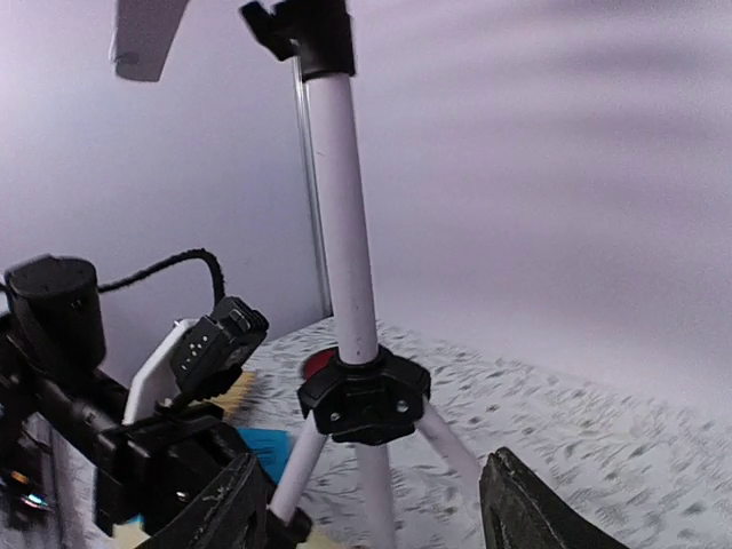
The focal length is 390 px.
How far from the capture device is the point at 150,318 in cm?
70.5

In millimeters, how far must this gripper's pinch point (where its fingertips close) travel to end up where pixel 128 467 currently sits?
145

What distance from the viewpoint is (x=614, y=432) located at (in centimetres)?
40.4

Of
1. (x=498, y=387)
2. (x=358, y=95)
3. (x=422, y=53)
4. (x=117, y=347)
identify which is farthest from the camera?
(x=358, y=95)

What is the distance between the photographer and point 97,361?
0.193 metres

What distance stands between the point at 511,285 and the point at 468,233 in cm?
12.0

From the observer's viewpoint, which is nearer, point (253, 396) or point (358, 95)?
point (253, 396)

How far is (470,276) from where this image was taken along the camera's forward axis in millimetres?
706

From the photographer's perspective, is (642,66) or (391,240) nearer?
(642,66)

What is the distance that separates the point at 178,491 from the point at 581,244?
0.572 metres

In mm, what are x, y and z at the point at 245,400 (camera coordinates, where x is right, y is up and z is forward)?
(-220, -230, 652)

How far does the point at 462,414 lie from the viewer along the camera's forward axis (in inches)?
20.61

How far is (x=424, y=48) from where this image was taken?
1.979 feet

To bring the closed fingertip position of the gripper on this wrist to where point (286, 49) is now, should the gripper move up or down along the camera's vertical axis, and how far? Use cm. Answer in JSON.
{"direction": "up", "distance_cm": 14.4}

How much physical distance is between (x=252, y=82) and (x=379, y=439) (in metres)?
0.834

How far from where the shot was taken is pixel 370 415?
6.51 inches

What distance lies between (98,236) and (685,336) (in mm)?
999

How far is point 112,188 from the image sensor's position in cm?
62.2

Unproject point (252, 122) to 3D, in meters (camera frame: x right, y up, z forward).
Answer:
(-0.257, 0.332, 0.798)

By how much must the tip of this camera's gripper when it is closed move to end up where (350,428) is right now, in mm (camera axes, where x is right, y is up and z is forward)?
(-9, -18, 73)

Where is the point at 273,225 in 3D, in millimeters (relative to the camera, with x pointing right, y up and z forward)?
(-215, 107, 871)

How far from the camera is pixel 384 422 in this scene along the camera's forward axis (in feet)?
0.542

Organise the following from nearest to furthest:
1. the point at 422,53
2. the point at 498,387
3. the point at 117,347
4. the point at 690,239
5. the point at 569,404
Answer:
the point at 690,239 < the point at 569,404 < the point at 498,387 < the point at 422,53 < the point at 117,347

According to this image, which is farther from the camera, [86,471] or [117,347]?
[117,347]

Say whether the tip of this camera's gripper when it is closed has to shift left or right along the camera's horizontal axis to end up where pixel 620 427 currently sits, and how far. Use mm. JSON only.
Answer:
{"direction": "right", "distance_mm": 330}

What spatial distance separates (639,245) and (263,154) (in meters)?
0.754

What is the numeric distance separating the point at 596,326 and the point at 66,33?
42.84 inches
